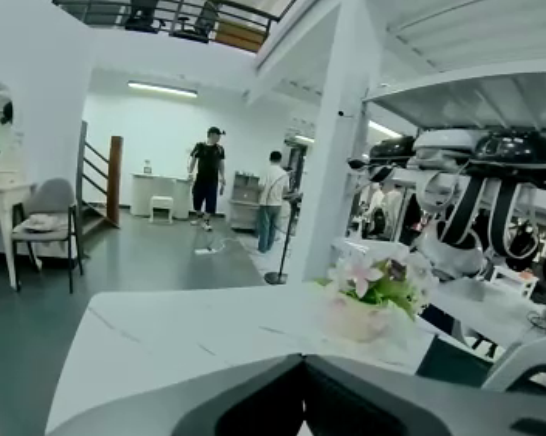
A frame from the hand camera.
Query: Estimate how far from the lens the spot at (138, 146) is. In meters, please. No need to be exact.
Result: roughly 4.04 meters
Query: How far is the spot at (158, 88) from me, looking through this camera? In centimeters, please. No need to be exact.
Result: roughly 373 centimeters
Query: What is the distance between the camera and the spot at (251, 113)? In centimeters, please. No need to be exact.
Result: roughly 456 centimeters
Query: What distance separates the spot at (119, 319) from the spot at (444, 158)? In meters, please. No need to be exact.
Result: roughly 1.06 meters
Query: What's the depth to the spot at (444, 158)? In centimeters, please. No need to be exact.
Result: roughly 73 centimeters
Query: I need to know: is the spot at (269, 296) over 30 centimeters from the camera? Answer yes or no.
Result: yes
